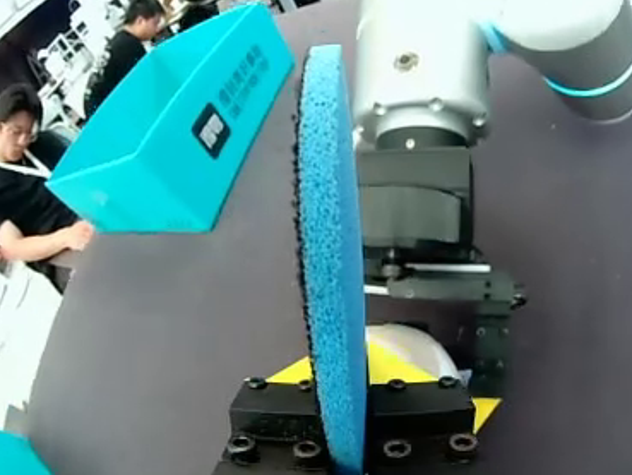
1. whats closer to the camera the point at (262, 211) or the point at (506, 420)
A: the point at (262, 211) B: the point at (506, 420)
B
2. whats closer to the camera the point at (593, 324) or the point at (95, 74)
A: the point at (95, 74) B: the point at (593, 324)
B
3. whats closer to the camera the point at (149, 288) or the point at (566, 300)
A: the point at (149, 288) B: the point at (566, 300)
B
4. Between the point at (593, 324) and the point at (566, 300), how far is it?
A: 1 centimetre B: 3 centimetres
B
